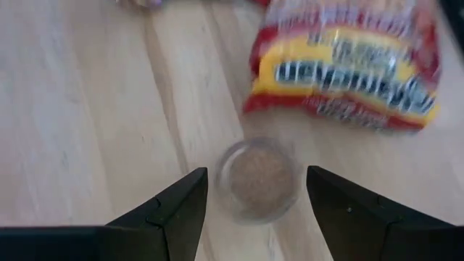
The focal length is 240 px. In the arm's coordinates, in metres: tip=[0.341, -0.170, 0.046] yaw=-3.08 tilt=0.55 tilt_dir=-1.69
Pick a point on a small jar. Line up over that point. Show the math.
Small jar: at (259, 176)
Where the gripper would land: (241, 175)
Gap right in the image ≈ 0.012 m
Gap up in the image ≈ -0.001 m
Image right, in the arm's axes = (cos(yaw), sin(yaw)) = (cos(-3.08), sin(-3.08)) = (-0.998, -0.062)
Image up, in the arm's axes = (-sin(yaw), cos(yaw)) = (0.062, -0.998)
Move = gap right × image right + gap up × image up = 0.012 × (-0.998, -0.062) + (-0.001) × (0.062, -0.998) = (-0.012, 0.000) m
Goal = tip + move = (0.341, -0.170) + (-0.012, 0.000) = (0.329, -0.170) m
Distance to move = √((-0.012)² + 0.000²) = 0.012 m
Already lined up (within 0.02 m)? 0.012 < 0.02, so yes
